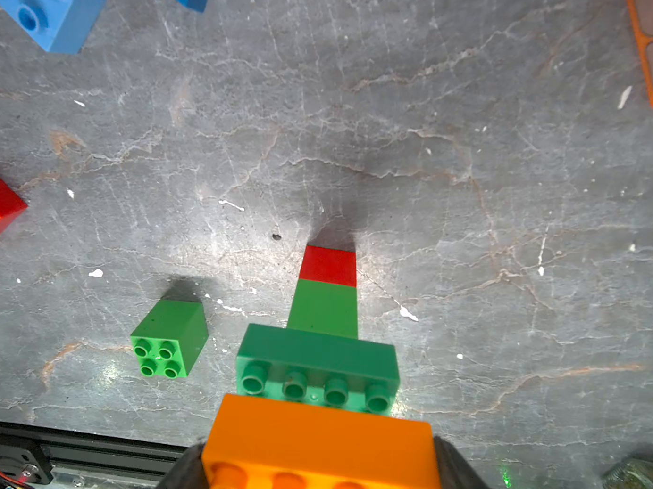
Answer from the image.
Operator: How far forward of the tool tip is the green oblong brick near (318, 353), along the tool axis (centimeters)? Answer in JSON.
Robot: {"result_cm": 3.7}
